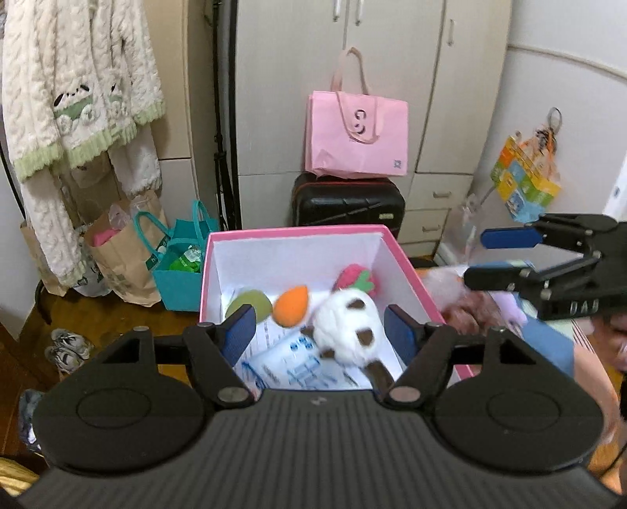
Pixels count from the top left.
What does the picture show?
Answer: Black grippers with blue tips are near a pink-edged white box of soft toys and a packet, in a room with cabinets, bags and a hanging cardigan.
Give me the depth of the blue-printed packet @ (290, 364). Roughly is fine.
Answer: around 285 mm
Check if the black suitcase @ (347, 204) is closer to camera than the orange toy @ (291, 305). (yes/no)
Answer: no
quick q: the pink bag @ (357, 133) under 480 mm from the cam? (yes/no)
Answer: no
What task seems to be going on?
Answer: Soft toys and a packet seem to be getting sorted into or out of a box using hand-held grippers.
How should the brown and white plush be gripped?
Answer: Gently, around its soft body.
